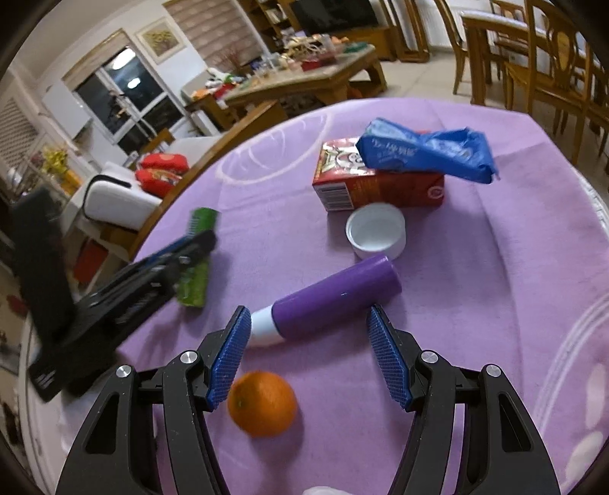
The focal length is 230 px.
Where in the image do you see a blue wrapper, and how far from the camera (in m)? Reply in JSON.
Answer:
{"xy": [426, 152], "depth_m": 0.116}

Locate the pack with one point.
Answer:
(196, 287)

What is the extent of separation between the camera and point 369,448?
9.8 cm

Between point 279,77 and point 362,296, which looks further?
point 279,77

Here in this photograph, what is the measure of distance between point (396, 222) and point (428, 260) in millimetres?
33

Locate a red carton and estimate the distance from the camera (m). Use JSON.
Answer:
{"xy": [376, 183], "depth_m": 0.153}

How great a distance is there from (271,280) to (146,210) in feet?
2.798

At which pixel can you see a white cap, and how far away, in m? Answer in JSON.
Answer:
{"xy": [374, 234], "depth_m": 0.152}

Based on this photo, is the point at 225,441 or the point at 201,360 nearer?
the point at 201,360

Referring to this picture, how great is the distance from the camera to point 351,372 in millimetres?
128

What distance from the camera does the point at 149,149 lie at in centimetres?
205.1

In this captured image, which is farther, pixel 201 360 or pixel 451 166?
pixel 451 166

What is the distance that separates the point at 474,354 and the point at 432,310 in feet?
0.132

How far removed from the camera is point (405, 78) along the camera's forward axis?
1.669m

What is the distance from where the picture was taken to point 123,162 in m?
2.282

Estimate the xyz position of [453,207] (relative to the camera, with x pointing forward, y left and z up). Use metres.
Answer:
(0.152, -0.112, 0.035)

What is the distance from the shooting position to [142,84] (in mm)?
1977

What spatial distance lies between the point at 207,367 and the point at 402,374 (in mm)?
76

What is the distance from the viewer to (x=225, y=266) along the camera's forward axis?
0.217 m

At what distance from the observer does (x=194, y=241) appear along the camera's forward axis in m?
0.176

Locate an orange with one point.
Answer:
[262, 404]

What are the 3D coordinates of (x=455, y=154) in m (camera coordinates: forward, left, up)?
(0.113, -0.091, 0.060)
